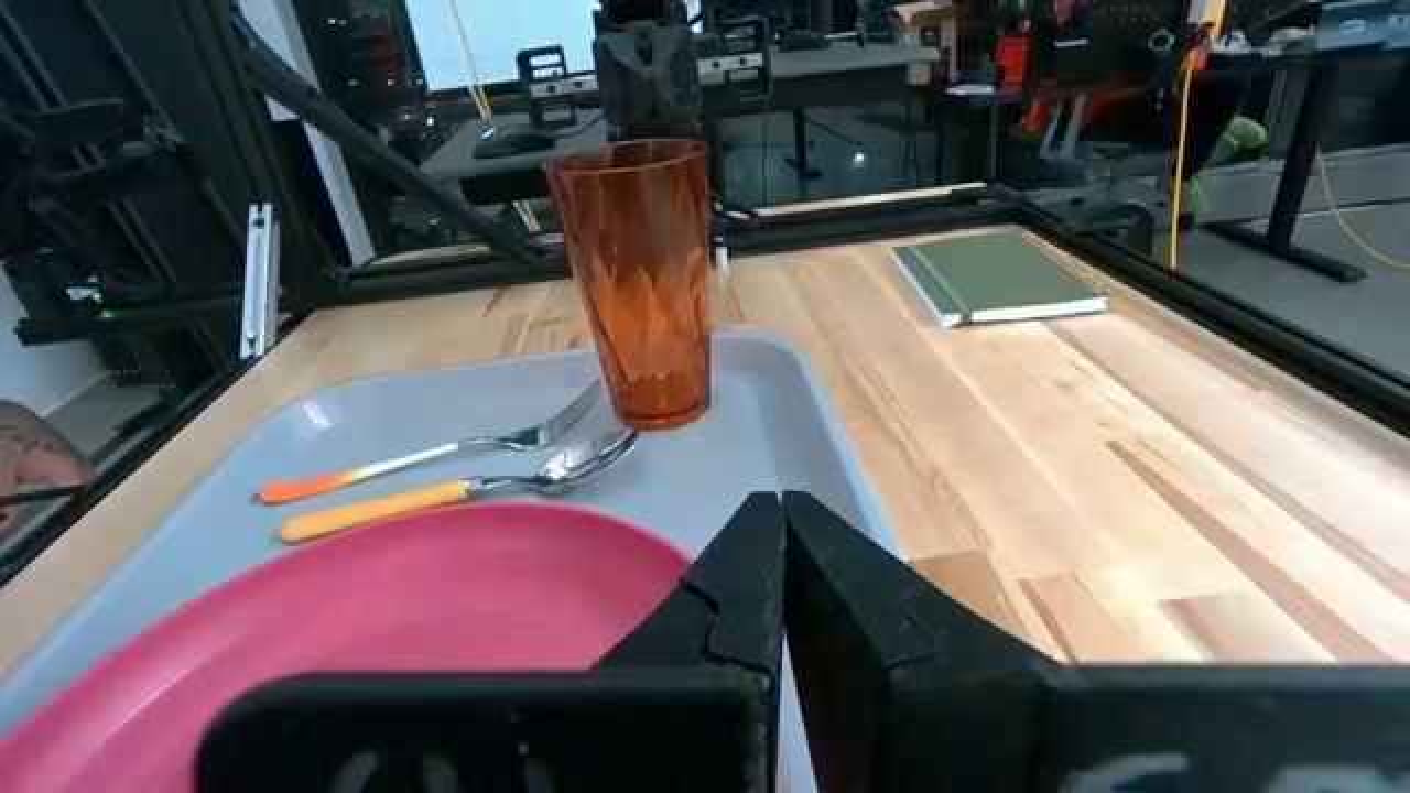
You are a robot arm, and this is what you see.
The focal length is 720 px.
Tell me the width of the cup in the real world. Measure in metres. 0.071 m
Estimate how far the tray near (x=765, y=443) lies from the cup near (x=628, y=188) in the physical scene. Measure in metres. 0.159 m
What does the cup measure lengthwise in metres? 0.171 m
Estimate the distance from the camera to the spoon near (x=584, y=459). Measure in metres. 0.408 m
Work out whether the cup or the tray is the more distant one. the tray
